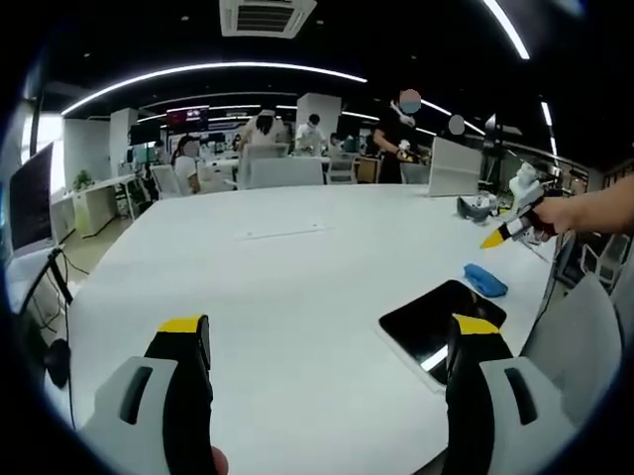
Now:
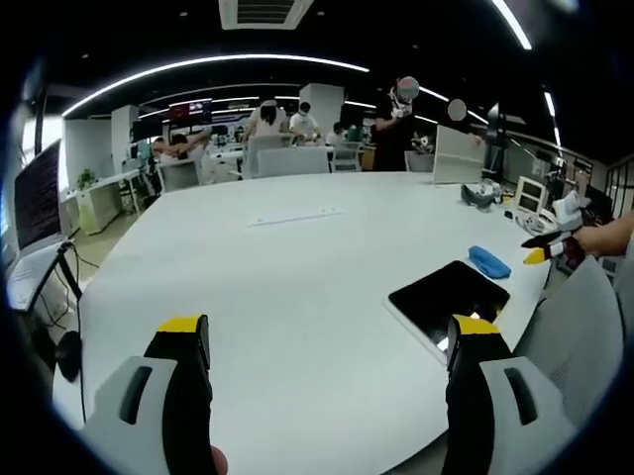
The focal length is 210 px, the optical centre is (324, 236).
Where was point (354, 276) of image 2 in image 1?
[344, 297]
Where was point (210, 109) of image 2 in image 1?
[207, 116]
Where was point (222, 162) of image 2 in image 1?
[217, 171]
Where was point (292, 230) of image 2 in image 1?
[283, 245]
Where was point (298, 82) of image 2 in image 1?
[296, 91]
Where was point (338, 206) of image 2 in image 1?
[331, 220]
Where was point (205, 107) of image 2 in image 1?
[202, 114]
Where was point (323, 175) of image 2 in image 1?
[317, 187]
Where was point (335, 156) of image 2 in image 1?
[331, 167]
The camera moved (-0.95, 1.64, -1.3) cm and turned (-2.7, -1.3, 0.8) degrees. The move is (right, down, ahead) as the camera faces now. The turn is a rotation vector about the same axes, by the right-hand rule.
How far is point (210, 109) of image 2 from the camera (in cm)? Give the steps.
Match in image 1: (207, 116)
Lens distortion: too large to triangulate
Depth by eye: about 191.7 cm
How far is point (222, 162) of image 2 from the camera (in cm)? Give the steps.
Match in image 1: (217, 171)
Lens distortion: too large to triangulate
Depth by eye: about 204.2 cm
